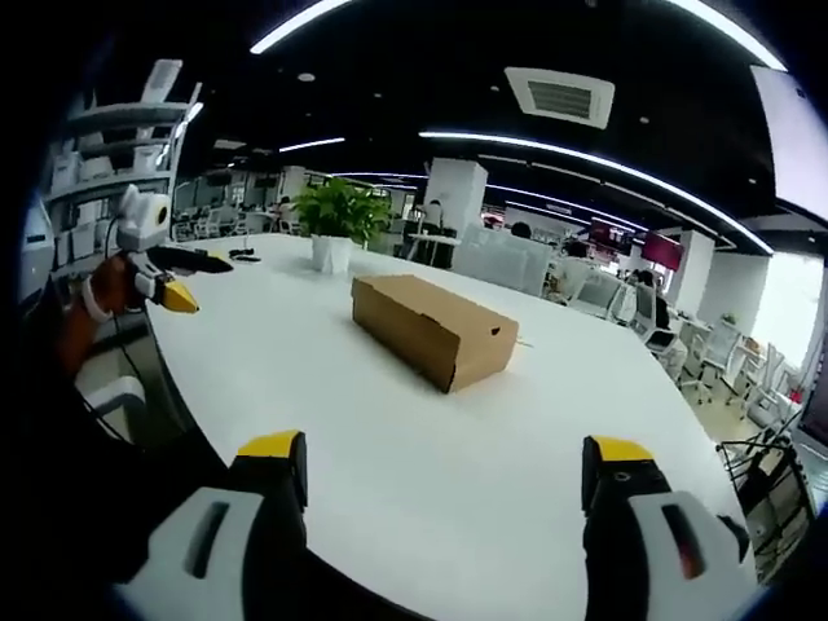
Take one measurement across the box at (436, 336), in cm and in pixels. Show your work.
Real size: about 31.7 cm
Edges: (353, 299), (504, 367)
Size in pixels = sqrt((504 - 353)^2 + (367 - 299)^2) = 166 px
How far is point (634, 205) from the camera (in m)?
4.344
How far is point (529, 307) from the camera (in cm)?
94.5
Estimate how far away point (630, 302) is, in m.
2.211
